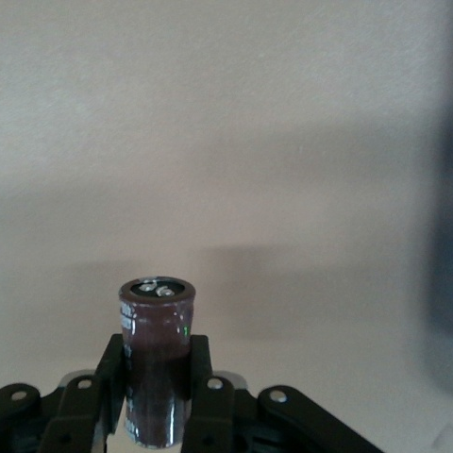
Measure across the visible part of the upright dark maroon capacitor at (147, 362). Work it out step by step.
Actual size ≈ 2.3 cm
Opposite edges: (126, 362), (187, 362)
Size in the image = 187 − 126 = 61 px
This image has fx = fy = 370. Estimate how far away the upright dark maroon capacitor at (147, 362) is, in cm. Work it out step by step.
Distance = focal length × actual size ÷ size in the image = 370 × 2.3 ÷ 61 = 14.0 cm
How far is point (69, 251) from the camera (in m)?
0.224
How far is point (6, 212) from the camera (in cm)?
22.1
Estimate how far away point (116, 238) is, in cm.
21.9
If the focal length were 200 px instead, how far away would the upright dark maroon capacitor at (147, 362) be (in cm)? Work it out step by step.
Distance = focal length × actual size ÷ size in the image = 200 × 2.3 ÷ 61 = 7.5 cm
